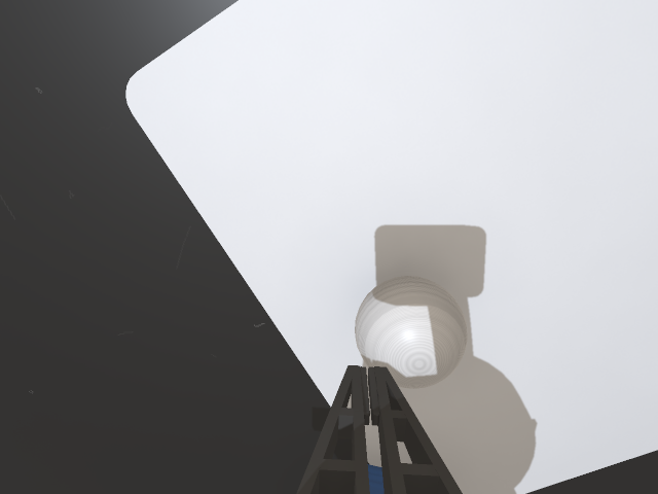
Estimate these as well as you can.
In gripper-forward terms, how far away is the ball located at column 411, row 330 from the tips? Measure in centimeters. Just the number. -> 0.5
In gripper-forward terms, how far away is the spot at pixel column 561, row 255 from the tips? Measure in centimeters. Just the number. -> 4.2
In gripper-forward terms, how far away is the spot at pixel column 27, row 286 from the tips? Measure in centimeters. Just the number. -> 4.3
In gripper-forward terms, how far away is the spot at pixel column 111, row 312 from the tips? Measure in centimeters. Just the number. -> 4.3
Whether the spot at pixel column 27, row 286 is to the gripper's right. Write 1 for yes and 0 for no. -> 0
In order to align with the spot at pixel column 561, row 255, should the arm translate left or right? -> right
